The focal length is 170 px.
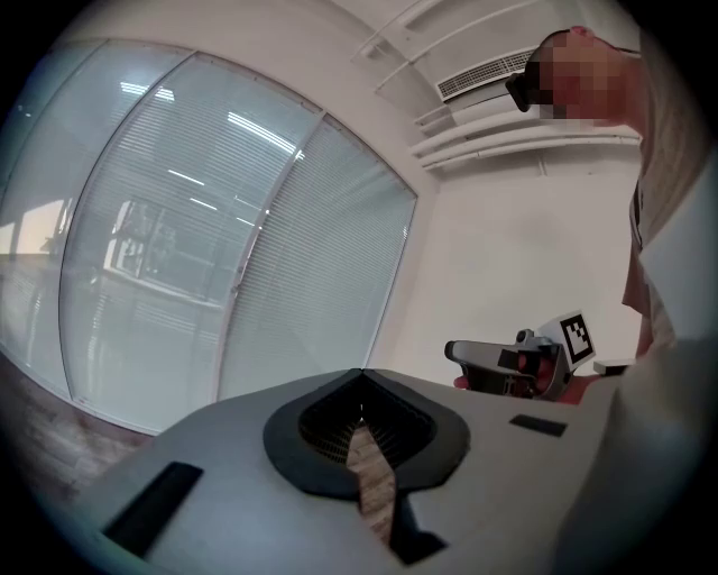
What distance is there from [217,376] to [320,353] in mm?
673

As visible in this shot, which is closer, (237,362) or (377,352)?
(237,362)

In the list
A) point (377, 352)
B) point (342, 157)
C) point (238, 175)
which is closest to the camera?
point (238, 175)

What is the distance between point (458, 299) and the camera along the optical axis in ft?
4.389

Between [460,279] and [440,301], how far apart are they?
0.270 meters

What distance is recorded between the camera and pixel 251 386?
866 millimetres

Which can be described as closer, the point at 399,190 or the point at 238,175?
the point at 238,175

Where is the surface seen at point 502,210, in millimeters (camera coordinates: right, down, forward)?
(1303, -691, 1208)

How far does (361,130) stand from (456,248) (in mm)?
1317

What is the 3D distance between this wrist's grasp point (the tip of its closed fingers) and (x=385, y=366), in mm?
1675

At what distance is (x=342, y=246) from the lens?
114.4 cm

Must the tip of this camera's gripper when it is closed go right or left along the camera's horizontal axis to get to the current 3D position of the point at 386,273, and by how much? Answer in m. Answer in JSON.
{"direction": "right", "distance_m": 0.219}

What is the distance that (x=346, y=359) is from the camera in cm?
128.1

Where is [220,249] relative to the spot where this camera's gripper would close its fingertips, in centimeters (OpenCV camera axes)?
(-70.9, -23.6, 59.7)

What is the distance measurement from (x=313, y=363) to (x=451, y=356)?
113.1cm

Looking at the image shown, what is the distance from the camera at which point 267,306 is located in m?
0.898

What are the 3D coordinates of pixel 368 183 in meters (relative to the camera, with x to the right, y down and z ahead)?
(0.070, -0.793, 1.195)

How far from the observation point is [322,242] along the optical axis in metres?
1.055

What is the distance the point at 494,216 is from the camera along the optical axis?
1.256 m

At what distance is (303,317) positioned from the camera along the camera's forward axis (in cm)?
103.6

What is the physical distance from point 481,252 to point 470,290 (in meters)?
0.359

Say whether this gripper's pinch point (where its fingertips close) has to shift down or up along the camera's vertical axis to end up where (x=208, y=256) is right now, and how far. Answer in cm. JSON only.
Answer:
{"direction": "up", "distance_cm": 20.0}

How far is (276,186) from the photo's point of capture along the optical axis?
817mm

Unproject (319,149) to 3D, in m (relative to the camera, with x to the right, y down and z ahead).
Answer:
(-0.266, -0.900, 0.929)

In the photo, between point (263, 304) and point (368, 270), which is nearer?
point (263, 304)

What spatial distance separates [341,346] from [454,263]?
1235mm

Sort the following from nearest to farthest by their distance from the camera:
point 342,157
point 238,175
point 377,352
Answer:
point 238,175 < point 342,157 < point 377,352
